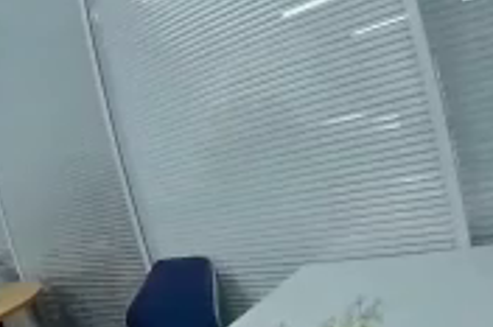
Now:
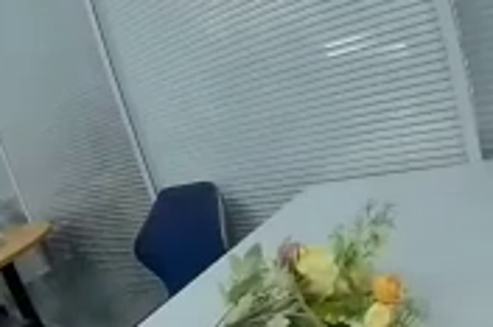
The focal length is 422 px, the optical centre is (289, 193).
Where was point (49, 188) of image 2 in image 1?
[43, 247]
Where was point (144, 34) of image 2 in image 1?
[147, 105]
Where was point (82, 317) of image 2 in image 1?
out of view
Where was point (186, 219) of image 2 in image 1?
[180, 292]
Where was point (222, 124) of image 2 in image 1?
[219, 196]
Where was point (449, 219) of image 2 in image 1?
[437, 303]
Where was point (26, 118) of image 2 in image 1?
[26, 175]
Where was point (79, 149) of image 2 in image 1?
[77, 210]
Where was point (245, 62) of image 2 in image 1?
[243, 139]
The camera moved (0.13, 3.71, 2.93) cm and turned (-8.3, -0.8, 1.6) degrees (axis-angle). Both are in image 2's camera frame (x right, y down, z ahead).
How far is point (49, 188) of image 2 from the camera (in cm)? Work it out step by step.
Same point in image 1: (43, 247)
Lens distortion: too large to triangulate
Estimated depth ≈ 192.9 cm
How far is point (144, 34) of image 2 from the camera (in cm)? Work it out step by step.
Same point in image 1: (147, 105)
Lens distortion: too large to triangulate
Estimated depth ≈ 128.5 cm
